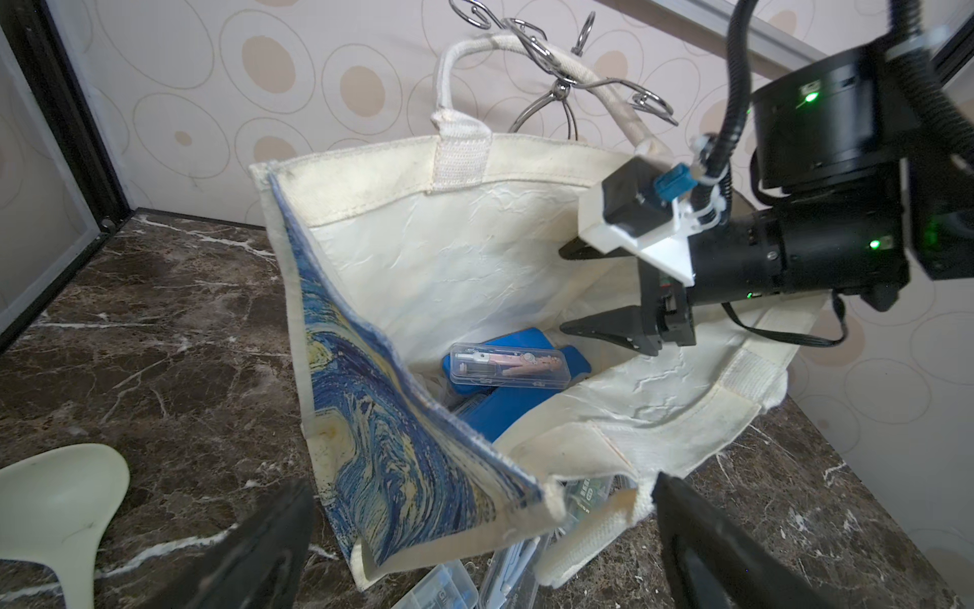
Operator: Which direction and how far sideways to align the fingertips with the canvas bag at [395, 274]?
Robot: Left by 0.059m.
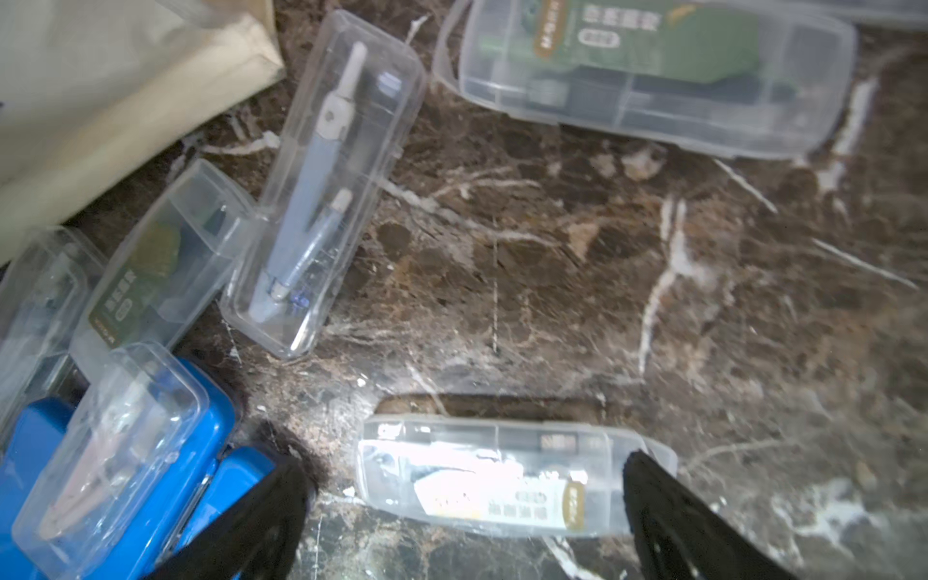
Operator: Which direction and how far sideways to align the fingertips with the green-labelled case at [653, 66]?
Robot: Right by 0.065m.
